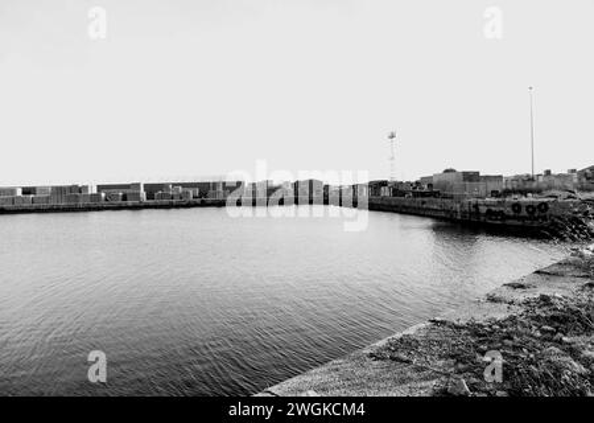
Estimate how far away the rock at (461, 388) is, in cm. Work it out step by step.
Edge pixels: (447, 390), (470, 390)
Physical size ~ 34.5 cm
Size in pixels = 470 - 447 = 23 px
Focal length ~ 380 px
Distance = focal length * physical size / size in pixels = 380 * 34.5 / 23 = 570.0 cm
